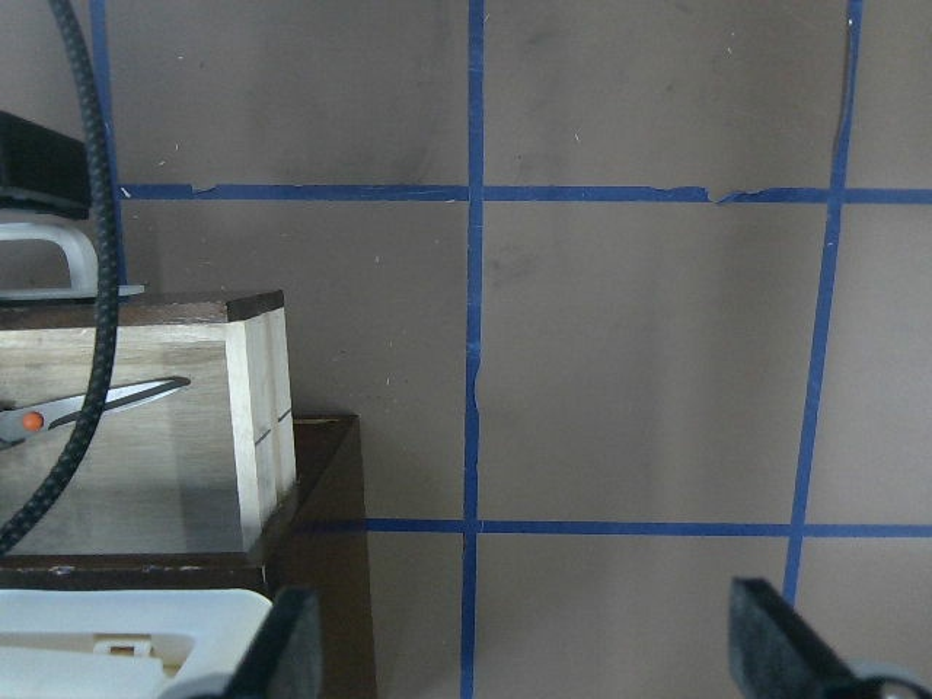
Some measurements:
- Current distance from fingertips to the scissors located at (21, 423) (millimetres)? No need to be exact. Just the number.
= 316
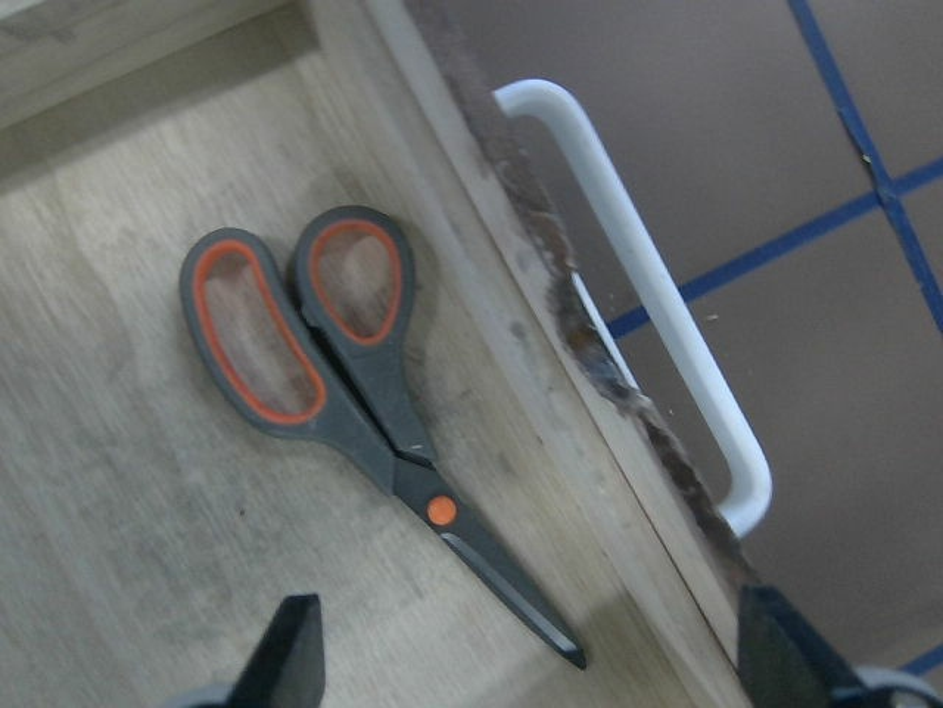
- Current distance from fingertips to the scissors (millimetres)? No need to be exact. Just the number.
= 95
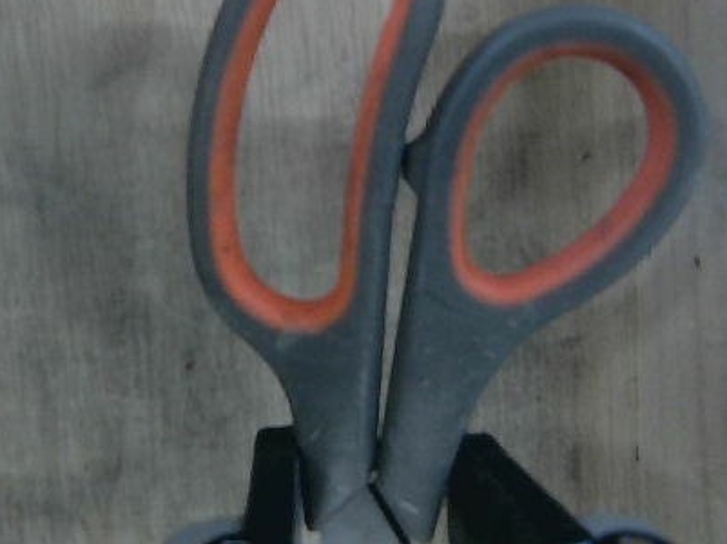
- Current distance from fingertips to the scissors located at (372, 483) (millimetres)? No need to be exact. Just the number.
= 15
